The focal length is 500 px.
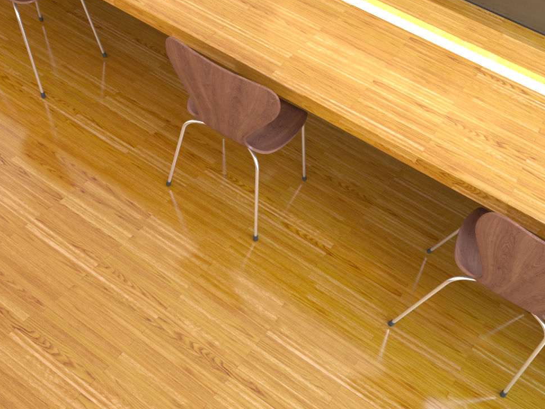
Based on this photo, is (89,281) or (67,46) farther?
(67,46)

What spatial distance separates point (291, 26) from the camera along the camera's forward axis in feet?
5.37

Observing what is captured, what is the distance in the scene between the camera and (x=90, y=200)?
1.86 metres

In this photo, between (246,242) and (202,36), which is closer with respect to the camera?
(202,36)

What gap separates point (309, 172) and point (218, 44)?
724 mm

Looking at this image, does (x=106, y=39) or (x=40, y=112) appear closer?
(x=40, y=112)

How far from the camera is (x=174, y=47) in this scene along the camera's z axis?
4.59ft

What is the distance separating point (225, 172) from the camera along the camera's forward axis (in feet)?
6.63

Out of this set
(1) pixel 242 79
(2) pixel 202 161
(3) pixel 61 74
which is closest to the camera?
(1) pixel 242 79

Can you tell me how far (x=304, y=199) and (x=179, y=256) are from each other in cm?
54

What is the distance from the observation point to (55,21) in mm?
2434

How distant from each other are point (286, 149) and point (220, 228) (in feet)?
1.62

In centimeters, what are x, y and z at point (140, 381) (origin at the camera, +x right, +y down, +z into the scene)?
(-40, 53, 151)

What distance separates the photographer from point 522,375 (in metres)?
1.67

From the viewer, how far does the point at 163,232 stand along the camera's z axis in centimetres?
182

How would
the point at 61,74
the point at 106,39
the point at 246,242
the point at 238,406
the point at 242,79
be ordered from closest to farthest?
the point at 242,79 → the point at 238,406 → the point at 246,242 → the point at 61,74 → the point at 106,39

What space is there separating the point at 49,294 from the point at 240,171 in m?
0.83

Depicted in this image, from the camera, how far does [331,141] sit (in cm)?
220

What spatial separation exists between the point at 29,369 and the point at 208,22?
3.91 feet

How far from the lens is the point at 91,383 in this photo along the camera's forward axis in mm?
1486

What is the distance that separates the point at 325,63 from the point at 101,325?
1084 mm

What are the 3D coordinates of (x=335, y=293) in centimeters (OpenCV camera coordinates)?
(22, 31, 176)

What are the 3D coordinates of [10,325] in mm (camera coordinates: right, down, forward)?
(-810, 375, 1555)
